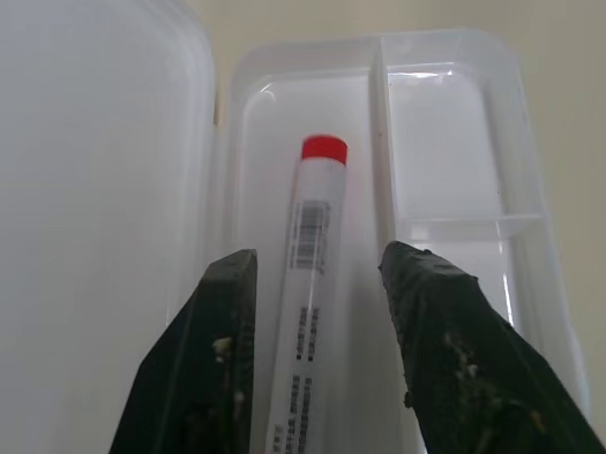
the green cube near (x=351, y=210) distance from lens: Not found.
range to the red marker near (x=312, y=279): 11.7cm.
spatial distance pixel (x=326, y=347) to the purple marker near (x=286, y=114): Not in view.
